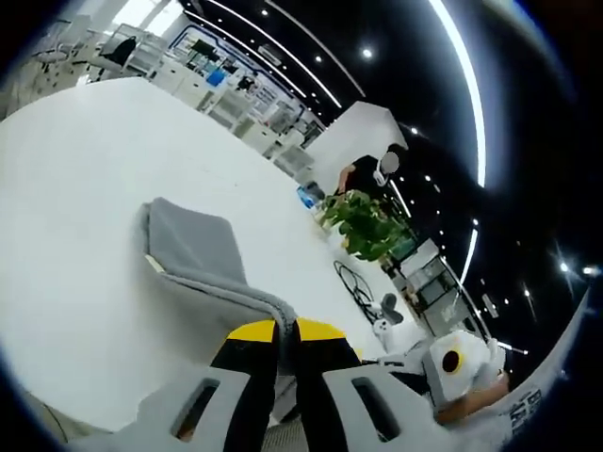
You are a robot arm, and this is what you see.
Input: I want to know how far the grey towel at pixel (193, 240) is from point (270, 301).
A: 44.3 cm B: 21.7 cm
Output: B
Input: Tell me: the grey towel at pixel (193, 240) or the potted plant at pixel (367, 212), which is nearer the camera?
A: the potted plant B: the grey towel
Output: B
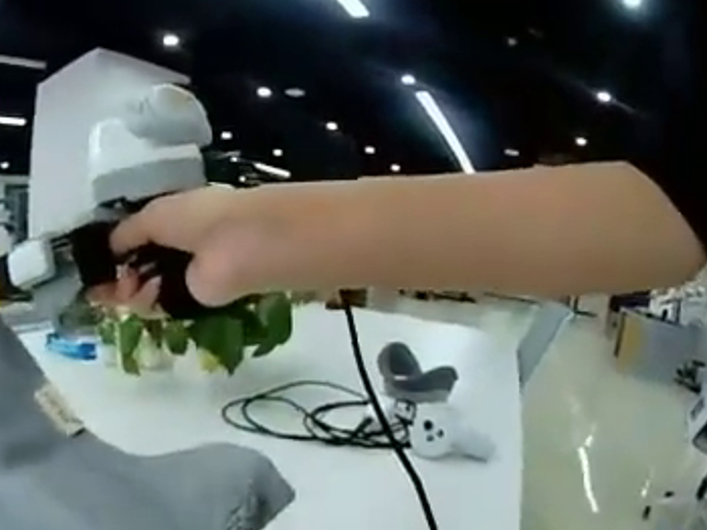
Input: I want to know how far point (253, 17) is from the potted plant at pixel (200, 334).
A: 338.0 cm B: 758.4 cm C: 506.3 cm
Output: A
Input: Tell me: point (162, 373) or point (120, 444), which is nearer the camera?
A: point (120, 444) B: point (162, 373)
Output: A
